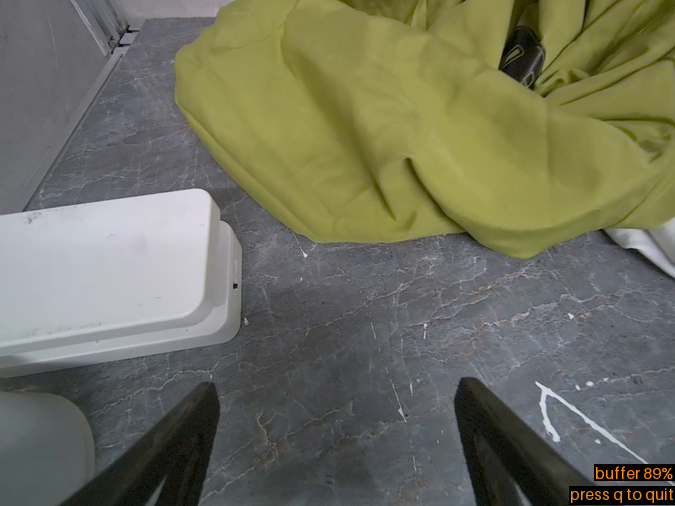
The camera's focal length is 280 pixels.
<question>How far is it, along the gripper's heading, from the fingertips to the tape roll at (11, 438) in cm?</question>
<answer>1.0 cm</answer>
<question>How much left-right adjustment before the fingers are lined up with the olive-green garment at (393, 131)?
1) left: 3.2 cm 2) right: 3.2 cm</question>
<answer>2) right: 3.2 cm</answer>
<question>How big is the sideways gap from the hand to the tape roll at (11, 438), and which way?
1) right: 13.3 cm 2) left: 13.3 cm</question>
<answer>2) left: 13.3 cm</answer>
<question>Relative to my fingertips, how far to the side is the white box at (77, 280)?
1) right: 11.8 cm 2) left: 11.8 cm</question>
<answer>2) left: 11.8 cm</answer>
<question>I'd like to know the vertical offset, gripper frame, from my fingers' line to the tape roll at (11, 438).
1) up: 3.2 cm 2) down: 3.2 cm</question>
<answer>2) down: 3.2 cm</answer>
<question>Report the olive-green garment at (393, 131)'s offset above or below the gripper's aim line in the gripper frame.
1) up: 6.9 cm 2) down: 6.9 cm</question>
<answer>1) up: 6.9 cm</answer>
